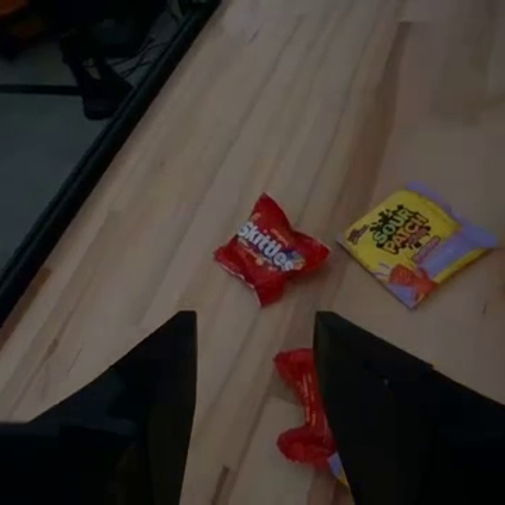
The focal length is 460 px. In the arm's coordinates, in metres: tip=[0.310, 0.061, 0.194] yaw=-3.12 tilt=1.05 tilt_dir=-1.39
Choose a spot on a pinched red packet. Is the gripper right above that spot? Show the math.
Pinched red packet: pixel (270, 253)
Where the gripper would land: (328, 500)
Gap right in the picture ≈ -0.017 m
Gap up in the picture ≈ 0.165 m
Picture right, in the arm's axes = (cos(yaw), sin(yaw)) = (cos(-3.12), sin(-3.12)) = (-1.000, -0.022)
Picture up, in the arm's axes = (-sin(yaw), cos(yaw)) = (0.022, -1.000)
Move = gap right · picture right + gap up · picture up = -0.017 · (-1.000, -0.022) + 0.165 · (0.022, -1.000) = (0.021, -0.165) m
Target = tip + move = (0.310, 0.061) + (0.021, -0.165) = (0.331, -0.104) m
Length of the move = √(0.021² + (-0.165)²) = 0.166 m
Lined up (within 0.02 m)? 0.166 ≥ 0.02, so no
